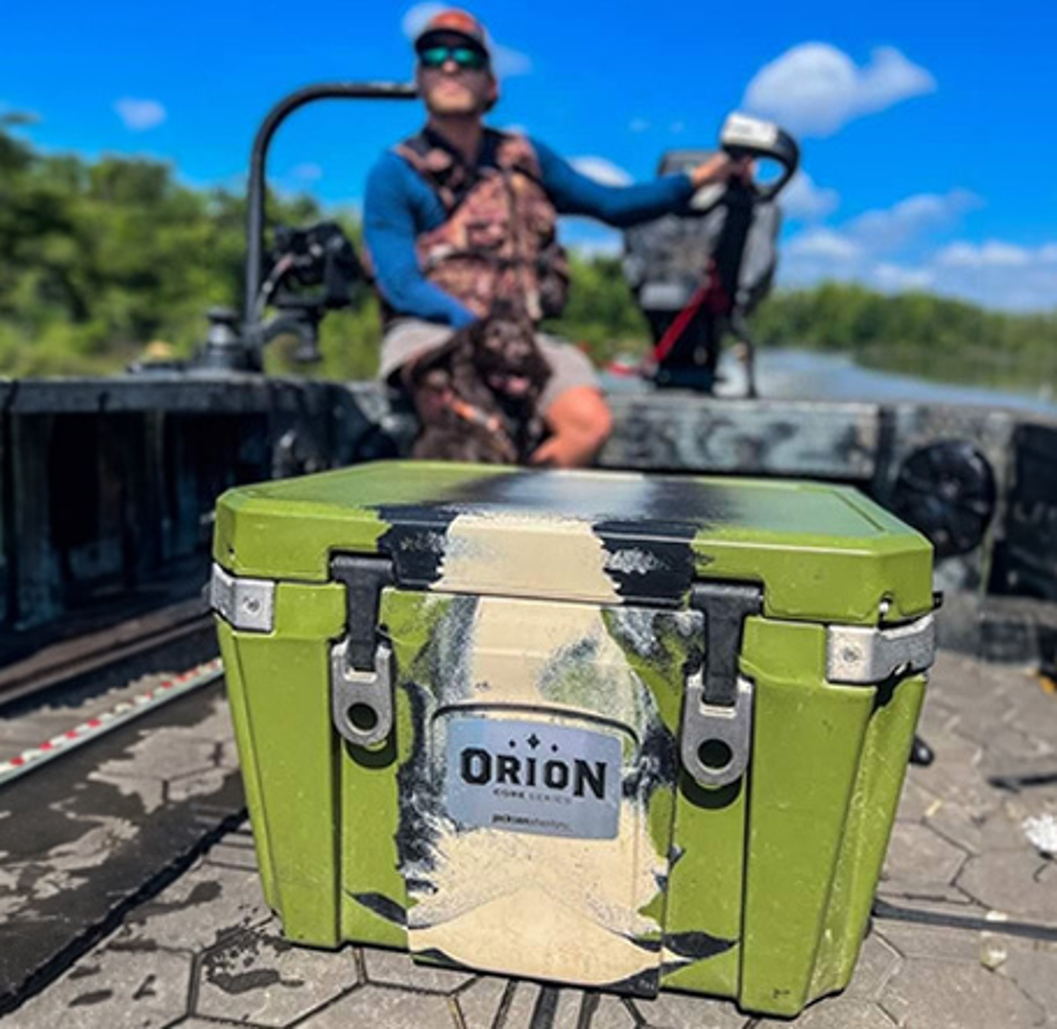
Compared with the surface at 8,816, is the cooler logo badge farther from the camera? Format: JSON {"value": false}
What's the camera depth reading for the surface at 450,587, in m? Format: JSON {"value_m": 1.25}
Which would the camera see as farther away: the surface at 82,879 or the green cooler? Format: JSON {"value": "surface at 82,879"}
